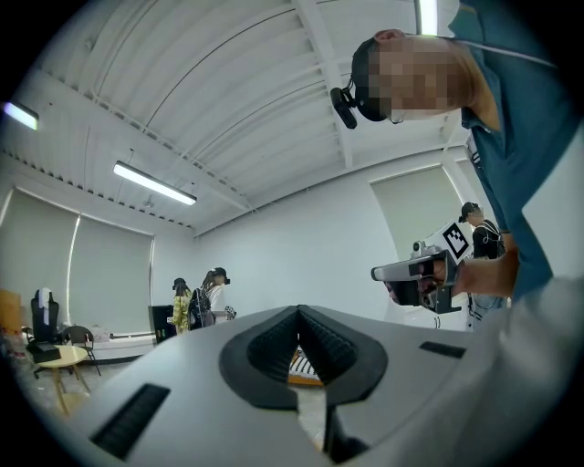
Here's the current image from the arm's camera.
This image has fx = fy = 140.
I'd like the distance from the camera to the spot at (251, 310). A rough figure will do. 7 ft.
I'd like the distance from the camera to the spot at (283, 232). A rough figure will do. 7 ft.
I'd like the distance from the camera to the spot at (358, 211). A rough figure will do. 6 ft.
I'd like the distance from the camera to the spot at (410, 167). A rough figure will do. 5 ft.
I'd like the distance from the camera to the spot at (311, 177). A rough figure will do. 7 ft.
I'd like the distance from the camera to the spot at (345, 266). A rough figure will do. 6 ft.
